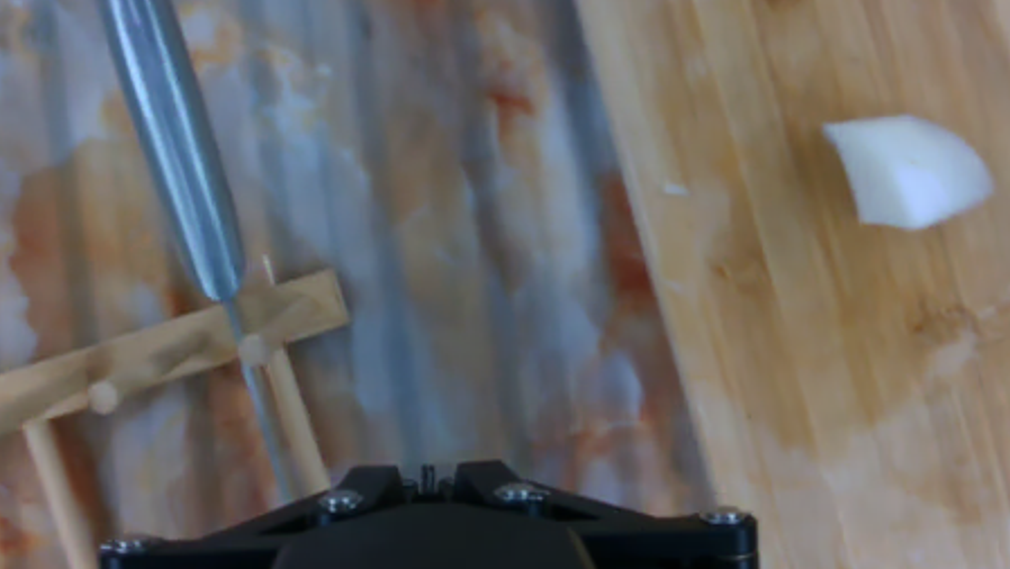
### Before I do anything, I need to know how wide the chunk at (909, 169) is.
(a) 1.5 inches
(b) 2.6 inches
(a)

